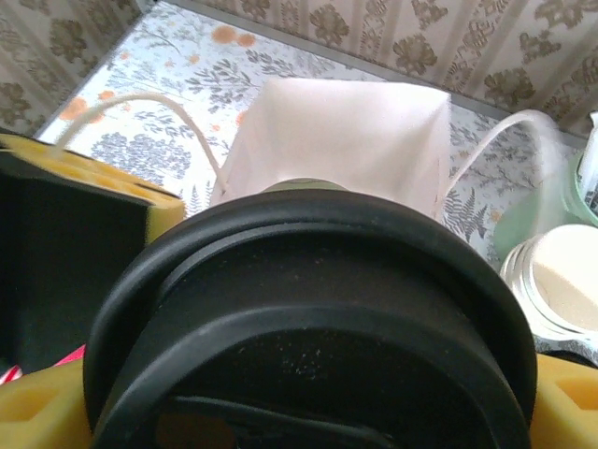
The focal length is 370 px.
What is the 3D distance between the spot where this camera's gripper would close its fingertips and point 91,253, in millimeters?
65

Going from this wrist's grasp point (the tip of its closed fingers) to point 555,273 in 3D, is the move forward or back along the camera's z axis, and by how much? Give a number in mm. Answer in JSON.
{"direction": "forward", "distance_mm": 253}

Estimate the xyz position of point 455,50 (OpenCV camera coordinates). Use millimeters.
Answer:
(214, -242, 504)

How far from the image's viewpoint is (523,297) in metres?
0.30

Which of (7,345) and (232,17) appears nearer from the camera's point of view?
(7,345)

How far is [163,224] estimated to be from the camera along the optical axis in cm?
11.5

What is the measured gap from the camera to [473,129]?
51.7cm

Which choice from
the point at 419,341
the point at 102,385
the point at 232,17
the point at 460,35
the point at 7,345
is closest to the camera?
the point at 419,341

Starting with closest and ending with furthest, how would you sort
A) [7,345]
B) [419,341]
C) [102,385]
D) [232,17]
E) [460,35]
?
[419,341]
[102,385]
[7,345]
[460,35]
[232,17]

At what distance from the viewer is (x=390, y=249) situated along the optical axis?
0.06m

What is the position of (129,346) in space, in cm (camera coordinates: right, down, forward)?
(-3.3, 2.3, 6.9)

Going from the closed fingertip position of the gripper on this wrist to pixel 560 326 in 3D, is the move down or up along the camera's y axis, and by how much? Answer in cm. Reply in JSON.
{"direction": "down", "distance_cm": 4.5}

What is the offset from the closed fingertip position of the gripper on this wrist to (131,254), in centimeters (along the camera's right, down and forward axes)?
(-5.2, -2.6, 1.5)

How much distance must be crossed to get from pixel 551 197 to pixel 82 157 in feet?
1.25

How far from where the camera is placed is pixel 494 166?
495mm

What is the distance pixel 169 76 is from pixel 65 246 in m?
0.56

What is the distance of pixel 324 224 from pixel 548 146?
1.872 feet

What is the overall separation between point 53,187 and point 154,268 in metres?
0.05

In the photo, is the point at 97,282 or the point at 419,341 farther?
the point at 97,282

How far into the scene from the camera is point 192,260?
6.2cm

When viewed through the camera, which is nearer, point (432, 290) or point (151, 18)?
point (432, 290)

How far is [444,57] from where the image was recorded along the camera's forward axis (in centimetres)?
52.2

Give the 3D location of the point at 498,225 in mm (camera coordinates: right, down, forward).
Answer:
(247, 2, 455)

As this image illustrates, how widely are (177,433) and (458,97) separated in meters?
0.59

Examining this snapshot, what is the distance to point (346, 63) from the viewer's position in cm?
57.5

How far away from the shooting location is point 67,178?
0.323 ft

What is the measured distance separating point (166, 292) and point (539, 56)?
0.56 m
